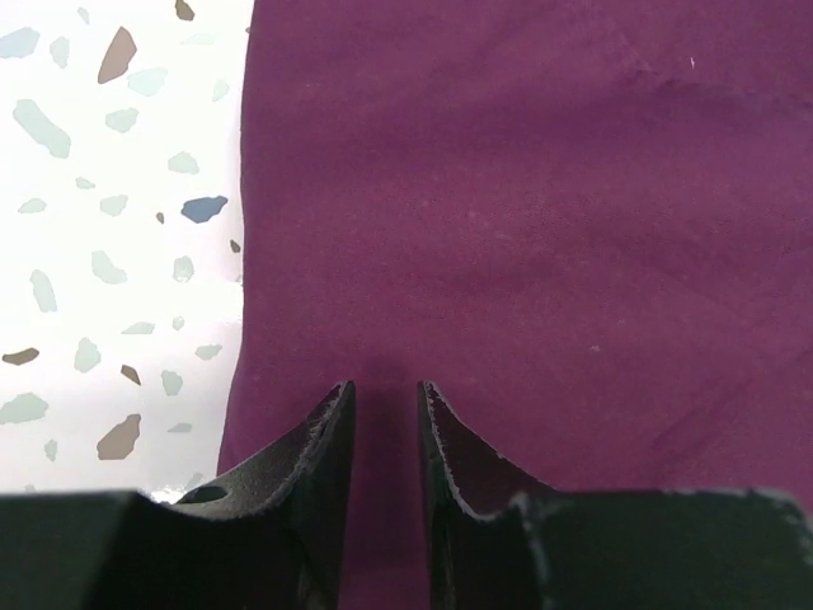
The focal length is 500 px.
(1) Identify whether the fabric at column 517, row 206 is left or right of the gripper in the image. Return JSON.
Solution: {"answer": "right"}
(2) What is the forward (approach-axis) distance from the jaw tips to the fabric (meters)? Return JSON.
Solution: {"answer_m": 0.079}
